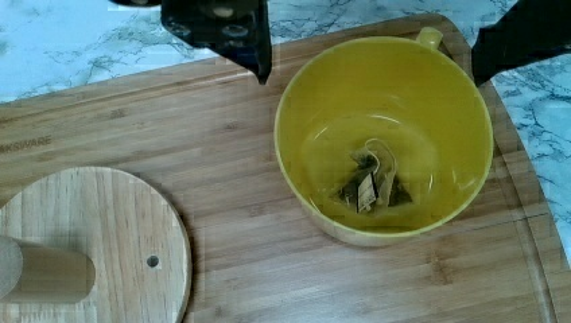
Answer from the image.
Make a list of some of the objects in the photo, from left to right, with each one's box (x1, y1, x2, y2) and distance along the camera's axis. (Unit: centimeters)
- bamboo cutting board: [0, 15, 571, 323]; 31.0 cm
- round wooden stand: [0, 167, 191, 323]; 26.1 cm
- yellow mug: [275, 27, 493, 246]; 26.0 cm
- tea bag: [337, 139, 412, 213]; 25.6 cm

